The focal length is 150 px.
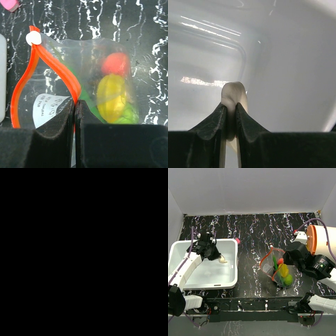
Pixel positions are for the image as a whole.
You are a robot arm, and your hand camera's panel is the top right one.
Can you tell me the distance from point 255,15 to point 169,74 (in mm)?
154

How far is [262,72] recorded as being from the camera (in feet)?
0.856

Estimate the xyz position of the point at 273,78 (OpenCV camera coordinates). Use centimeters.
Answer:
(3.2, -0.8, 23.9)

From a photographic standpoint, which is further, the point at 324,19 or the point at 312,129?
the point at 312,129

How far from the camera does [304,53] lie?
7.47 inches

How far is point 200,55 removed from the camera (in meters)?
0.223

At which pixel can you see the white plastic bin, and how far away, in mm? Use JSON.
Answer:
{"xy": [332, 52], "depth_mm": 163}

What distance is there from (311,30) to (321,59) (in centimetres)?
3.5

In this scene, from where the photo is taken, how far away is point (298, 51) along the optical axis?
19.6 centimetres

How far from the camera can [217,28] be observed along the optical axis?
221mm

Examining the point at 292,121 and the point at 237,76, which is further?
the point at 237,76

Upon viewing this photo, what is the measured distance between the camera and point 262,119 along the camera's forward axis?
0.256m

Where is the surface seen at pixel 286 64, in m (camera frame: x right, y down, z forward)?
(0.047, -0.027, 0.215)

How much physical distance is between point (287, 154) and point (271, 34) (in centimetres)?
21.8

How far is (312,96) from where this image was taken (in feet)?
0.603

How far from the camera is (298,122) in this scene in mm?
195

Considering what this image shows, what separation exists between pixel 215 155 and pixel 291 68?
17.0 centimetres

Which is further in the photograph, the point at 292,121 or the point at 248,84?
the point at 248,84
